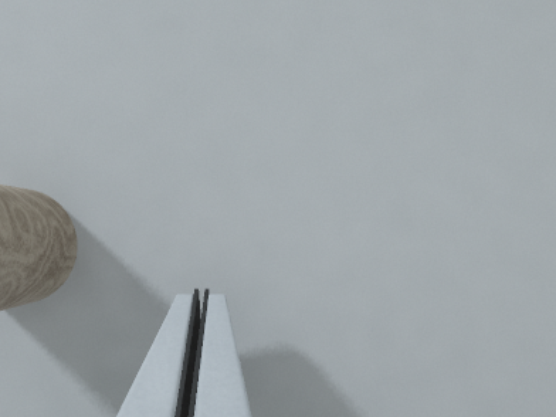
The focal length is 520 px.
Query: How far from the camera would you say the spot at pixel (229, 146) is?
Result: Close to 0.107 m.
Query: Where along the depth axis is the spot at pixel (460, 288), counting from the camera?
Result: 0.105 m.
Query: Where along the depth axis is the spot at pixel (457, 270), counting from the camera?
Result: Close to 0.105 m.
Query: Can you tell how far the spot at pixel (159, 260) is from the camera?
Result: I'd estimate 0.106 m.
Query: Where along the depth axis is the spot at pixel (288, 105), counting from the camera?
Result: It's roughly 0.107 m from the lens.
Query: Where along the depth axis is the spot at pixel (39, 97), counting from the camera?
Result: 0.109 m from the camera.
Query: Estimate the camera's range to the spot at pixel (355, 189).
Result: Around 0.106 m.
